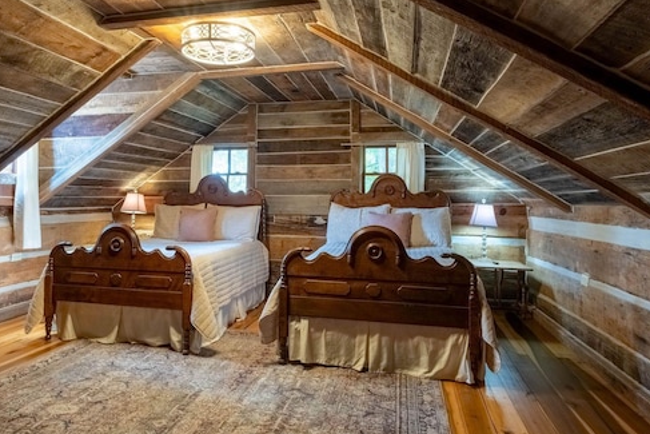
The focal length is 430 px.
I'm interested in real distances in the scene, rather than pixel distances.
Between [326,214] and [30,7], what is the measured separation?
3.46 meters

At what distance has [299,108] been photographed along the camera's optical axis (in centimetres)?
503

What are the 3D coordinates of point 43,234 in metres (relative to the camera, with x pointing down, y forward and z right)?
(0.18, 4.20, -2.90)

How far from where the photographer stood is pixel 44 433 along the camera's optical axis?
198 cm

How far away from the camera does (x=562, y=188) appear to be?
10.5 ft

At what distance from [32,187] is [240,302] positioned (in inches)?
86.0

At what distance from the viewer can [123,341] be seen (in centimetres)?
325

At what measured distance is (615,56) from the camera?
128 centimetres

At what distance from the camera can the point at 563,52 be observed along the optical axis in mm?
1345

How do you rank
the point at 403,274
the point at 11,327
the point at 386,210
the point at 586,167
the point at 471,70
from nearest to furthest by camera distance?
the point at 471,70, the point at 586,167, the point at 403,274, the point at 11,327, the point at 386,210

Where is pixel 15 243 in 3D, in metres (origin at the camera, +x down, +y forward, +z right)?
(0.25, 3.81, -2.91)

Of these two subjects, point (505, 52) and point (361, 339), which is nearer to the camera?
point (505, 52)

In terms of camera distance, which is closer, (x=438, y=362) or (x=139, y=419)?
(x=139, y=419)

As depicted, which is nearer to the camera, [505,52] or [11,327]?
[505,52]

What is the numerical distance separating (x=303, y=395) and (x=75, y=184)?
329cm

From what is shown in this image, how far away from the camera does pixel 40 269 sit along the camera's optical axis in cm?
418

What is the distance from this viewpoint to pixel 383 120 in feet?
16.0

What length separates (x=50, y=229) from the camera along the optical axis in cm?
429

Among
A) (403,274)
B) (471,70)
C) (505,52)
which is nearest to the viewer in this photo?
(505,52)

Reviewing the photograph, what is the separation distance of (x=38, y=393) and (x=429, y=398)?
2.21 meters

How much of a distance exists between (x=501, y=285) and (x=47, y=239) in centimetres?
467

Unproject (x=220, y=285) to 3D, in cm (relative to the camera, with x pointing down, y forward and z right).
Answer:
(55, 350, -86)

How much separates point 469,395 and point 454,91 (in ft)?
5.73
